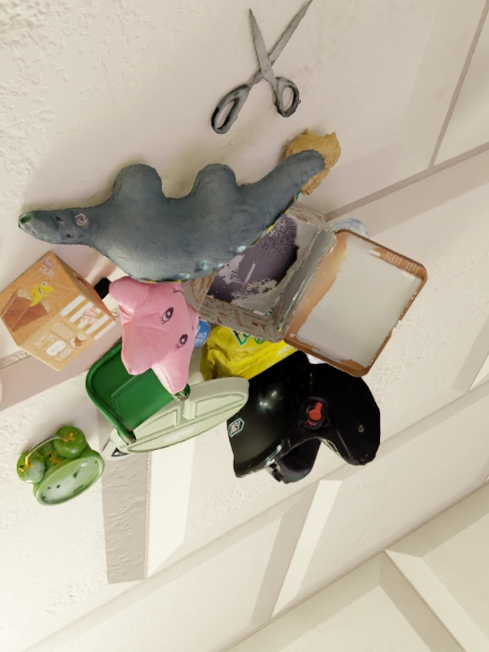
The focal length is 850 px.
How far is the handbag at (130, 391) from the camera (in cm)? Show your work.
Opposite edges: (95, 362), (150, 417)
Physical size ~ 10.8 cm
Size in the image = sqrt((150 - 95)**2 + (417 - 362)**2) = 78 px
Depth = focal length * physical size / size in the image = 850 * 10.8 / 78 = 117.7 cm
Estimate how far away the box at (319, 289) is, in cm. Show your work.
Opposite edges: (185, 285), (366, 374)
Physical size ~ 26.5 cm
Size in the image = sqrt((366 - 185)**2 + (374 - 285)**2) = 202 px
Depth = focal length * physical size / size in the image = 850 * 26.5 / 202 = 111.5 cm
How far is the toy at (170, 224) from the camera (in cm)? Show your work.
Opposite edges: (17, 220), (297, 197)
Physical size ~ 32.0 cm
Size in the image = sqrt((297 - 17)**2 + (220 - 197)**2) = 281 px
Depth = focal length * physical size / size in the image = 850 * 32.0 / 281 = 96.8 cm
